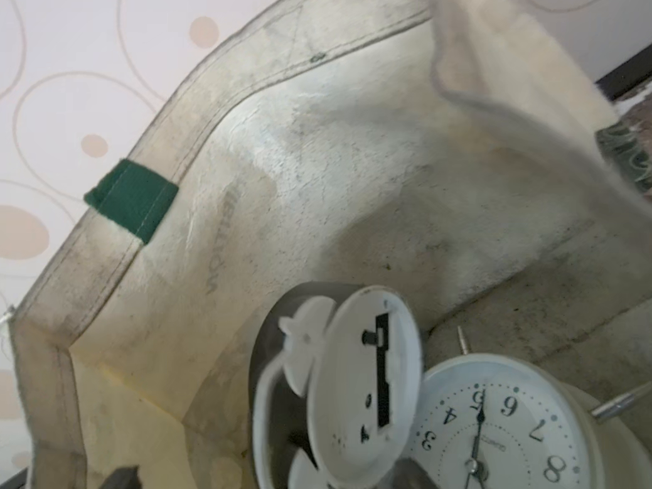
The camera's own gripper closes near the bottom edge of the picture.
The bag @ (316, 145): how far in front of the fingers, along the direction the hand points? (in mm) Reply in plain English. The forward distance from the fingertips along the tool axis to the bag @ (316, 145) is 180 mm.
How far away from the fingertips is the bigger white clock @ (513, 471)? (in mm) Reply in plain English. The distance separating the bigger white clock @ (513, 471) from the fingertips is 140 mm.
You're trying to reach the bag @ (316, 145). Move left or right? Reply in plain English. With the gripper as reference, the bag @ (316, 145) sits to the right.
